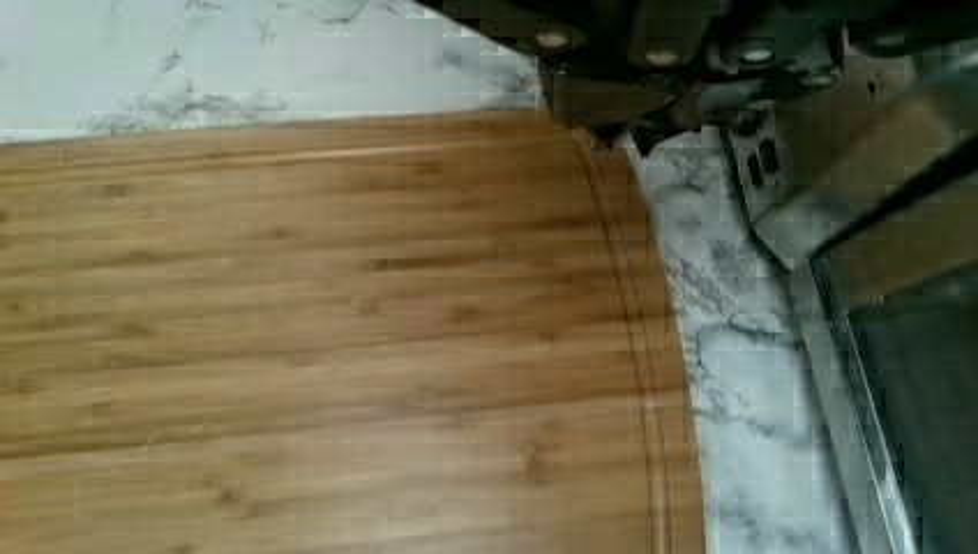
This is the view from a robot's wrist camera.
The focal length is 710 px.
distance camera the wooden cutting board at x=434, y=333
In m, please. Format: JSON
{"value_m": 0.353}
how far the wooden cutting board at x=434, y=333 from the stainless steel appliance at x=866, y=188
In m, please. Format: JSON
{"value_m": 0.202}
